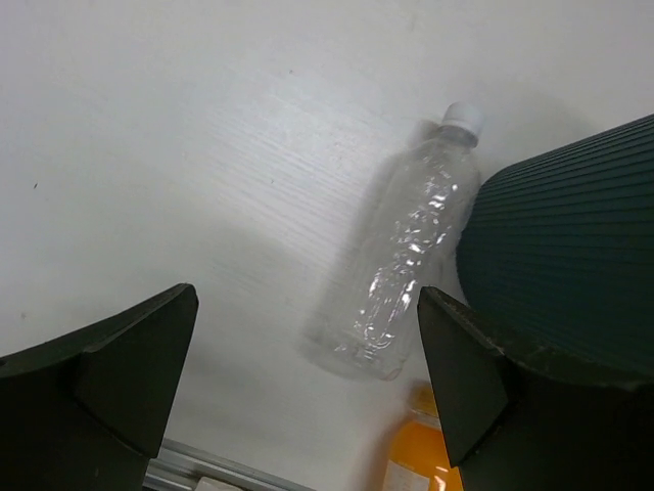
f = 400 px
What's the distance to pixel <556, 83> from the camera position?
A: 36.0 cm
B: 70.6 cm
A
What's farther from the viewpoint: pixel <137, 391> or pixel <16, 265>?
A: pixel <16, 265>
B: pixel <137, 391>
A
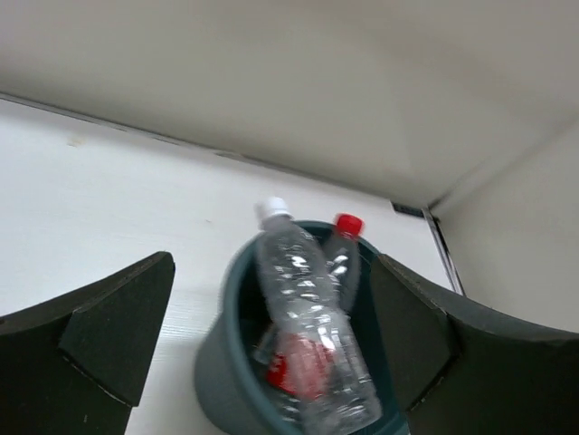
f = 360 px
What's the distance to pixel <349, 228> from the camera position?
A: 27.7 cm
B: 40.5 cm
B
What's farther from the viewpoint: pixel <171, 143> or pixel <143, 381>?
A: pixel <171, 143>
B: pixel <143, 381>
A
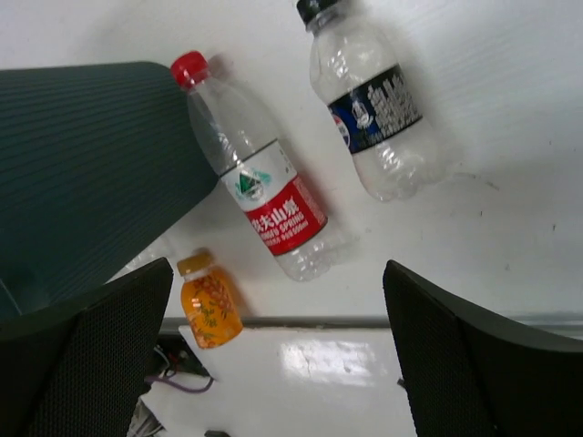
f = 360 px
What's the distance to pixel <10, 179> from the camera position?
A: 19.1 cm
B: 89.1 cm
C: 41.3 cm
A
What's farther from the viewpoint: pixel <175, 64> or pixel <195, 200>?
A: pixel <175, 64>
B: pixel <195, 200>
B
